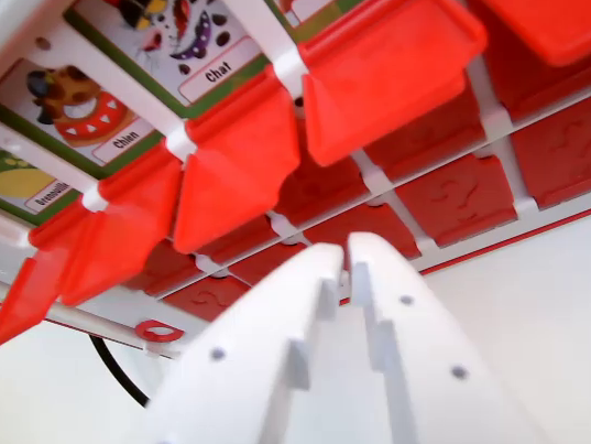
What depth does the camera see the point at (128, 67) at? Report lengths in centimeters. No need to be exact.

8cm

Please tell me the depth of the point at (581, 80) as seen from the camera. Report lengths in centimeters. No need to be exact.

8cm

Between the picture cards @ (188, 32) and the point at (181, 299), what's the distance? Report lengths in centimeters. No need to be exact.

10cm

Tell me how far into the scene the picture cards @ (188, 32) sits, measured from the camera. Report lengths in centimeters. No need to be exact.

8cm

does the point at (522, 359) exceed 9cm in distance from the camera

yes

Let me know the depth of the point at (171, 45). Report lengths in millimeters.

77mm

